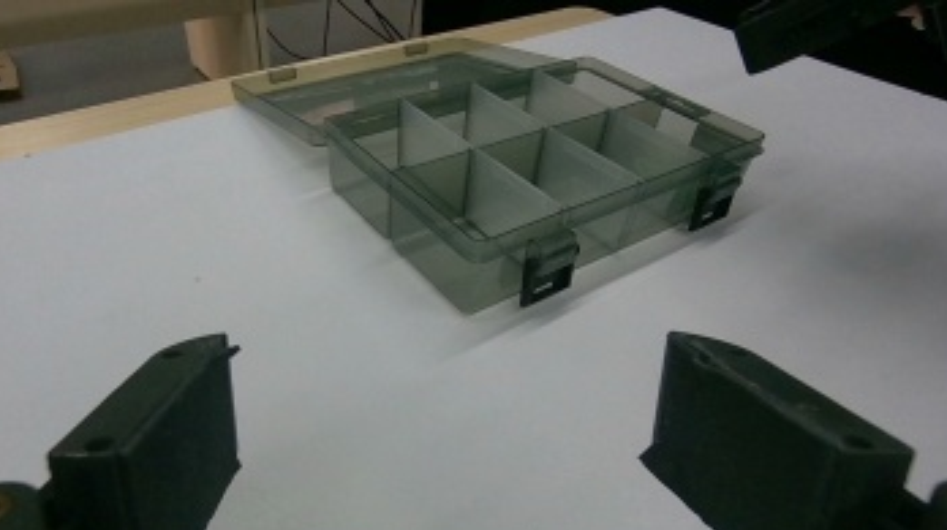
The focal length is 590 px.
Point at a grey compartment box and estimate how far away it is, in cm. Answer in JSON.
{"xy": [466, 107], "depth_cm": 34.3}
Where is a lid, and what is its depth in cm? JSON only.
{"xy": [300, 93], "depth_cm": 41.0}
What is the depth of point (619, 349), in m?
0.249
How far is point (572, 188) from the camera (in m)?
0.300
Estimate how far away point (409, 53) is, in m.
0.472
